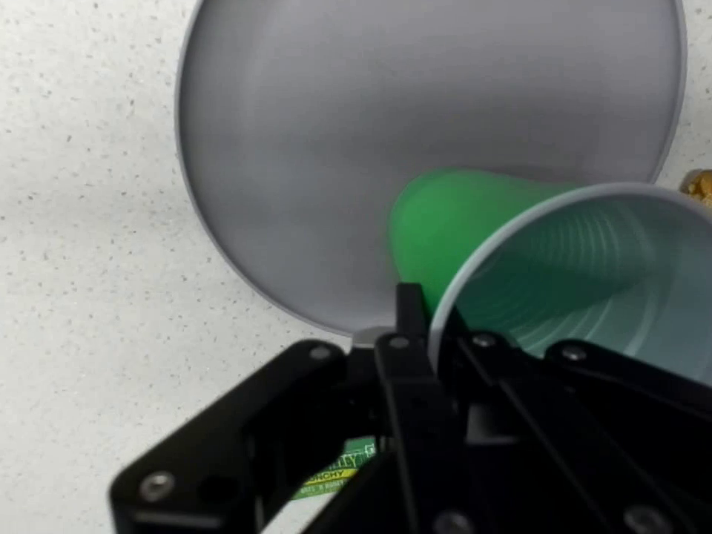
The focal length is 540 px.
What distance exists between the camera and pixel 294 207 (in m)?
0.31

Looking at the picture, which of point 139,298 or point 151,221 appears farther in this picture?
point 139,298

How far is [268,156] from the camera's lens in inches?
11.55

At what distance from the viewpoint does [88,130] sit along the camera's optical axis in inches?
10.97

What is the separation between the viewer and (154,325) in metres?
0.34

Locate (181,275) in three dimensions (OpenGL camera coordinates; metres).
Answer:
(-0.108, -0.005, -0.326)

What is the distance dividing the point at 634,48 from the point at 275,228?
0.697 ft

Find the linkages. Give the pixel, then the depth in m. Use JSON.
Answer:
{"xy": [214, 446], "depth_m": 0.092}

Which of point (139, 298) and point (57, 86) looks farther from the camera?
point (139, 298)

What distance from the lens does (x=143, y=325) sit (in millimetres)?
340

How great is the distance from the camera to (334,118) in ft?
0.95

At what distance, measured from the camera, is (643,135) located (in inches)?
12.25

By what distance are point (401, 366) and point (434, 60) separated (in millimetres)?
211

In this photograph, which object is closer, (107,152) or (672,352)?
(672,352)

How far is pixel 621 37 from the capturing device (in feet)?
0.94

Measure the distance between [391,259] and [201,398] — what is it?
16.7 centimetres

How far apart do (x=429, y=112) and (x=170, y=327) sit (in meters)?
0.21

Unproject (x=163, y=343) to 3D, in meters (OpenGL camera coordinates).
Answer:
(-0.127, -0.050, -0.349)
